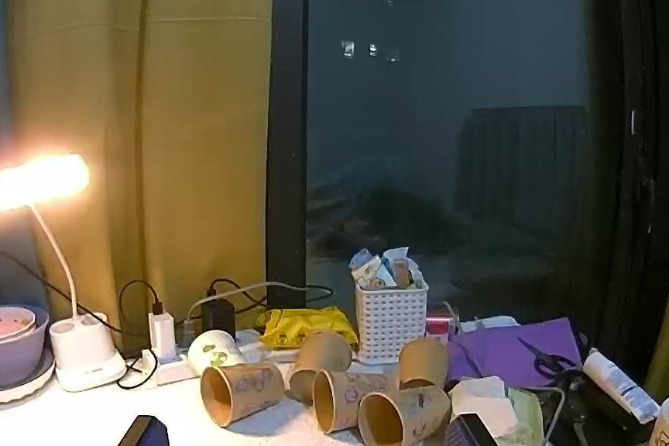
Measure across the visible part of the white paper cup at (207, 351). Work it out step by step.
Physical size ≈ 7.1 cm
Edges: (186, 359), (236, 343)
Apparent size = √((236 − 186)² + (359 − 343)²) = 52 px
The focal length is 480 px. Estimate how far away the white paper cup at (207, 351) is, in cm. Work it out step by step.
Depth = focal length × physical size ÷ apparent size = 480 × 7.1 ÷ 52 = 65.5 cm
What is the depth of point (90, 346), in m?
0.632
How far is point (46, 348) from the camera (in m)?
0.634
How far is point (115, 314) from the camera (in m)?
0.660
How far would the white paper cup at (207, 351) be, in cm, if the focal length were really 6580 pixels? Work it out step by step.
Depth = focal length × physical size ÷ apparent size = 6580 × 7.1 ÷ 52 = 898.4 cm
